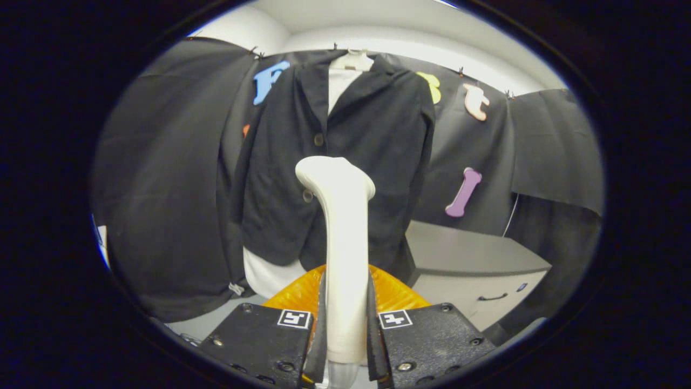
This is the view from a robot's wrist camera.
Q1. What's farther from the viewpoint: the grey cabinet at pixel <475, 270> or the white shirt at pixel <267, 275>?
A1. the white shirt

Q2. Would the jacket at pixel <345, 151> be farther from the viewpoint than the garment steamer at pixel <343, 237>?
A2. yes

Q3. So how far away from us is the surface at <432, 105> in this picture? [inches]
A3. approximately 13.2 inches

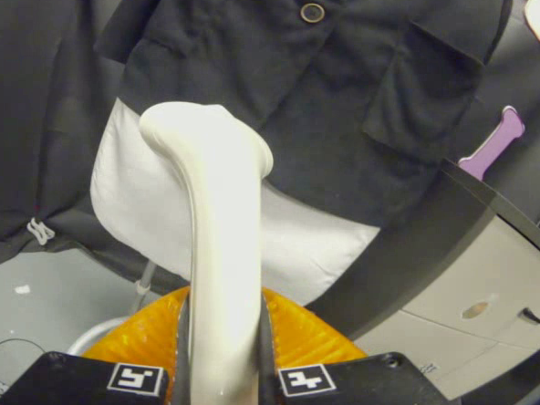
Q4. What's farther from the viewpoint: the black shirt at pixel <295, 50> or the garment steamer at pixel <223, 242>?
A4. the black shirt

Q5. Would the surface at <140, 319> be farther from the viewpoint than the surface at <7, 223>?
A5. no

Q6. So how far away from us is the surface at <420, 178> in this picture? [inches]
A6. approximately 11.8 inches

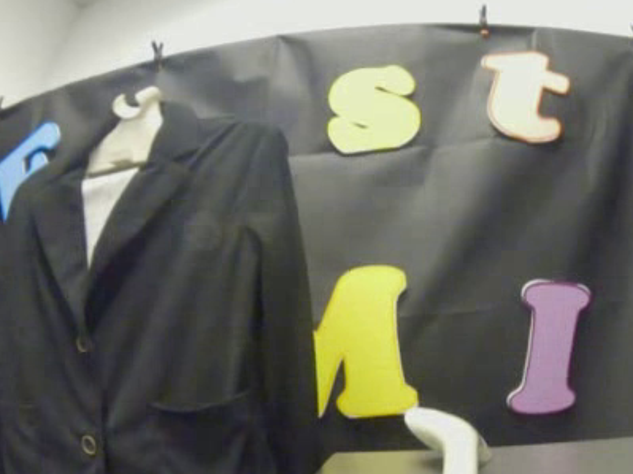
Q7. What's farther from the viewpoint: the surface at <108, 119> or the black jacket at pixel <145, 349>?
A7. the surface at <108, 119>

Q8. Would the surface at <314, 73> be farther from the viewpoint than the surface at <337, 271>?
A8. yes

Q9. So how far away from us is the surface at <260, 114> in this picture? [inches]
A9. approximately 47.8 inches

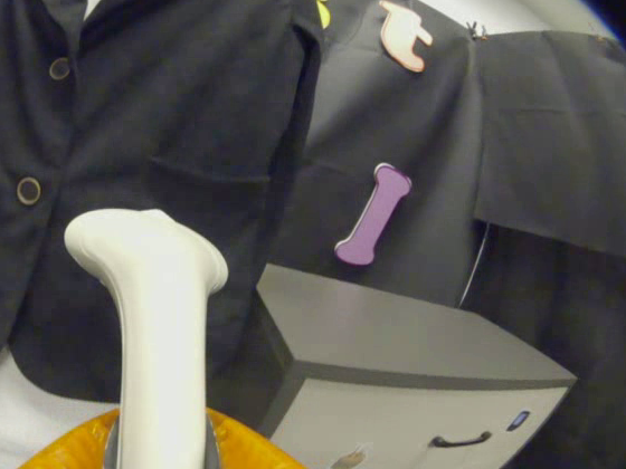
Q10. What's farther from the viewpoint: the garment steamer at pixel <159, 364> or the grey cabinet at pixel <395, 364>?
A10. the grey cabinet

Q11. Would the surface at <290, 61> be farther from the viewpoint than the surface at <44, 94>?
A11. yes

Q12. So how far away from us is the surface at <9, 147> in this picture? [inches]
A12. approximately 8.2 inches

